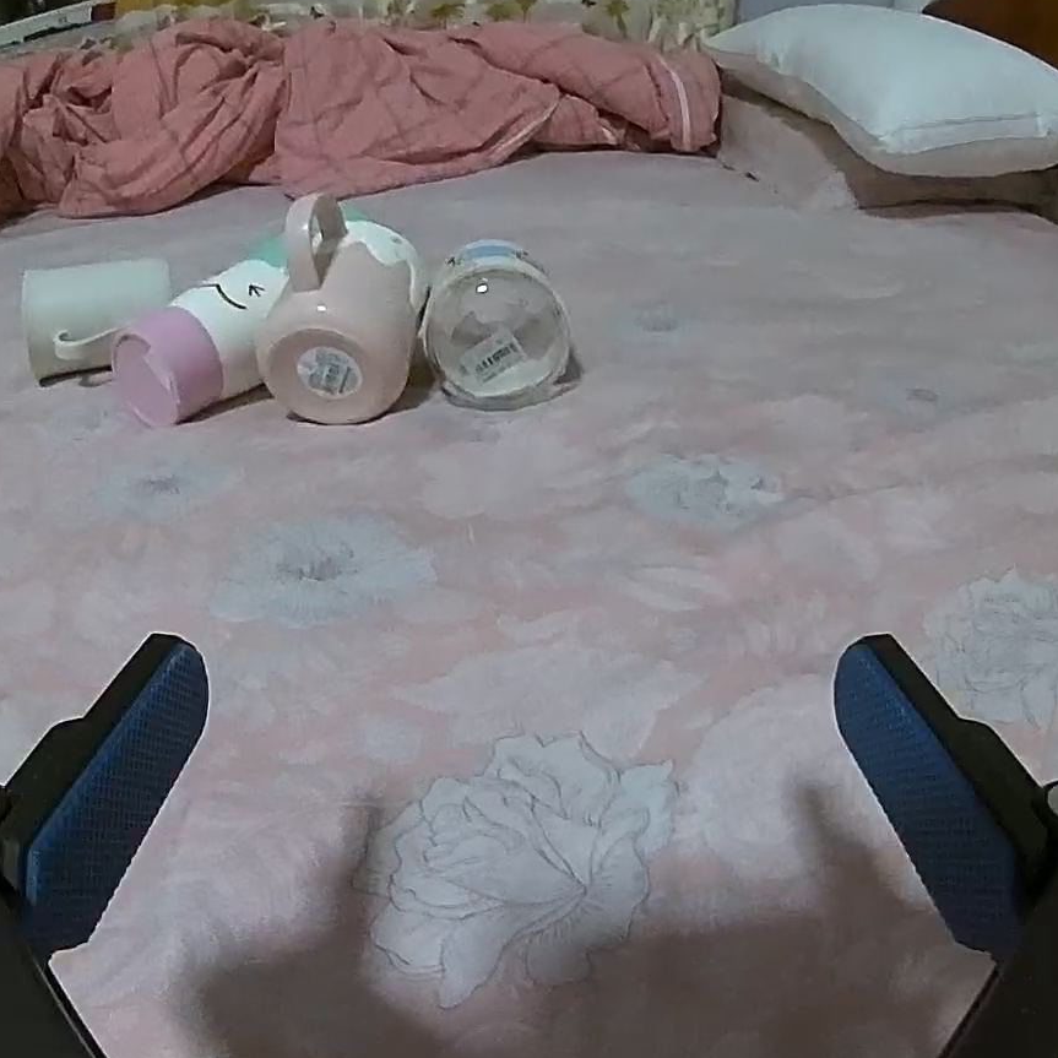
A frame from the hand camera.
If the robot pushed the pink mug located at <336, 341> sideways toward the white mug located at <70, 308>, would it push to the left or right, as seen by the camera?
left
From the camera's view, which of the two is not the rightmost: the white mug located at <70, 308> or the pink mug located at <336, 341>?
the white mug
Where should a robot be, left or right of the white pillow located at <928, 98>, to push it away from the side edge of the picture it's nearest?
right
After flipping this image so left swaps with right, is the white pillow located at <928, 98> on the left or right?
left
